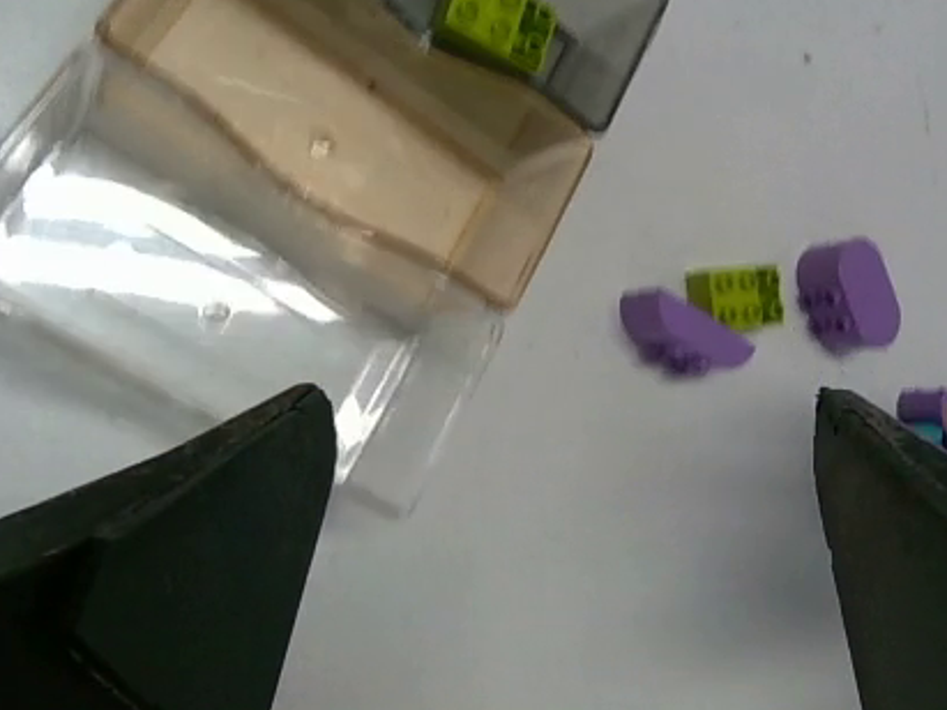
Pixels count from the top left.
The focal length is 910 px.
Cropping away the lower part of the picture bit by bit, which of the lime green lego located at (494, 19) or the studs-up green brick located at (740, 296) is the last to remain?
Answer: the lime green lego
Would it be wrong to deny that the lime green lego located at (494, 19) is to the right of the studs-up green brick located at (740, 296), from the camera's perspective?
Answer: no
Exchanging the lime green lego located at (494, 19) with the studs-up green brick located at (740, 296), does the lime green lego located at (494, 19) travel toward the image's left or right side?
Answer: right
If detections are sorted by top-left-origin y in ascending order, which comes first, the lime green lego located at (494, 19) or the studs-up green brick located at (740, 296)?
Answer: the lime green lego
